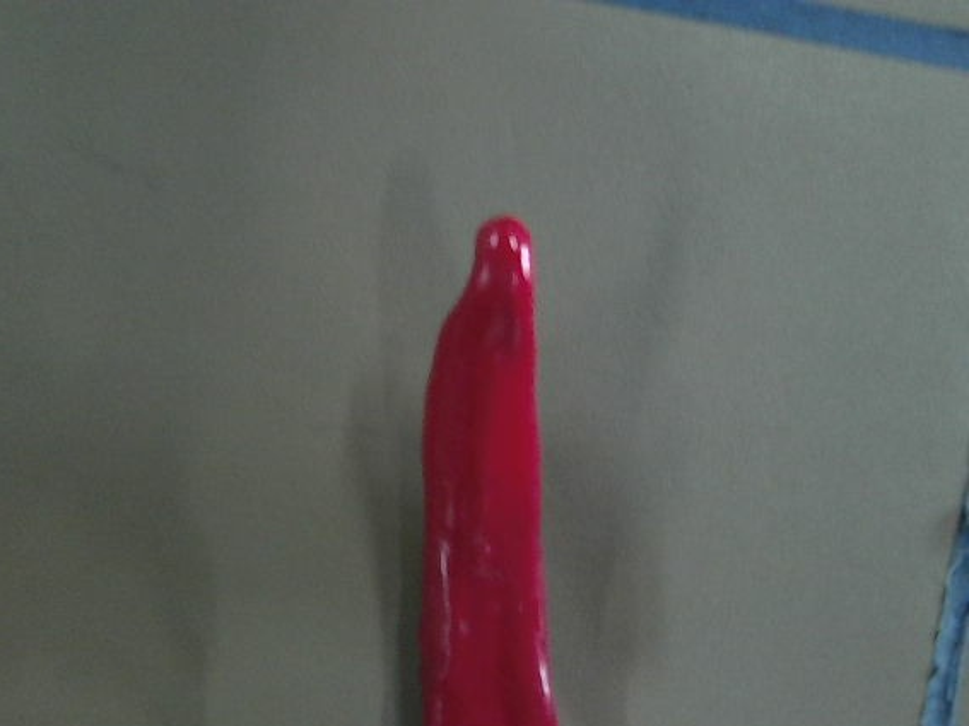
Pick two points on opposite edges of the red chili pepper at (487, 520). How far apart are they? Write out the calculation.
Physical span ≈ 2.2 cm
Edge pixels: (426, 524), (539, 517)
Span in the image = √((539 - 426)² + (524 - 517)²) = 113 px
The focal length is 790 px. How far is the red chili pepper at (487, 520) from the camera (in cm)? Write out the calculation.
Distance = focal length × physical span / span in the image = 790 × 2.2 / 113 = 15.4 cm
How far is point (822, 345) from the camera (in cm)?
18.0
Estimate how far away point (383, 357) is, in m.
0.180
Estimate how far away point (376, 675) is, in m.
0.179
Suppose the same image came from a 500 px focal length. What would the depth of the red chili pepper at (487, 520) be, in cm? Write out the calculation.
Distance = focal length × physical span / span in the image = 500 × 2.2 / 113 = 9.7 cm
